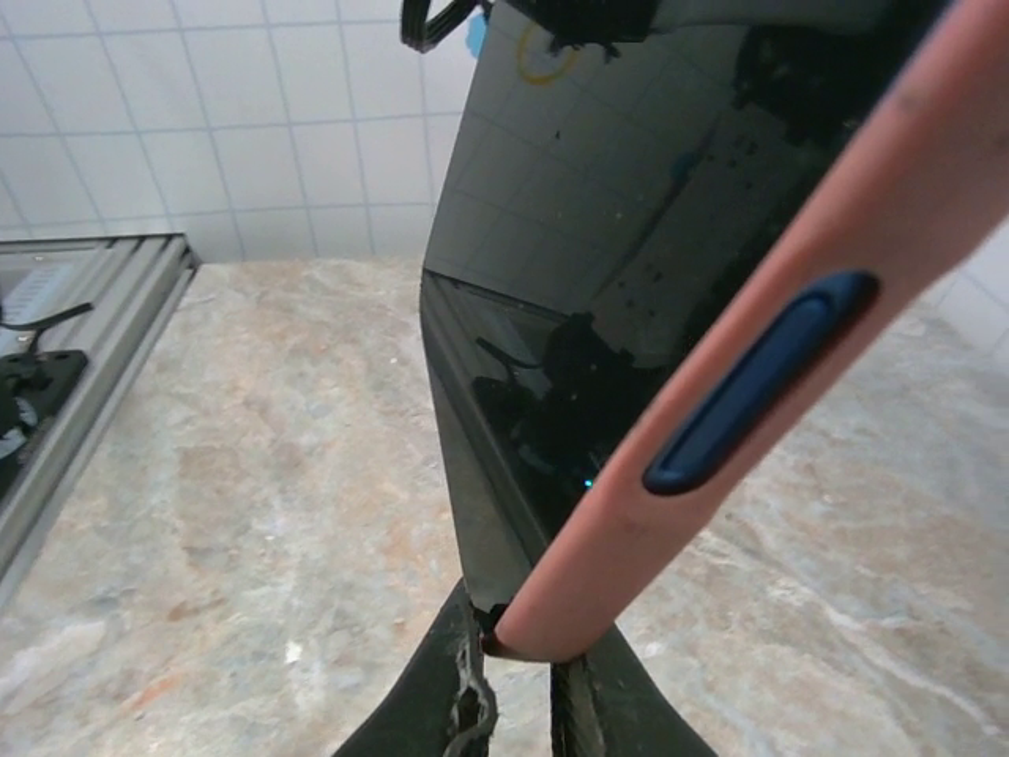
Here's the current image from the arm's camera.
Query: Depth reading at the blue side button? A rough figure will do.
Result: 4 centimetres
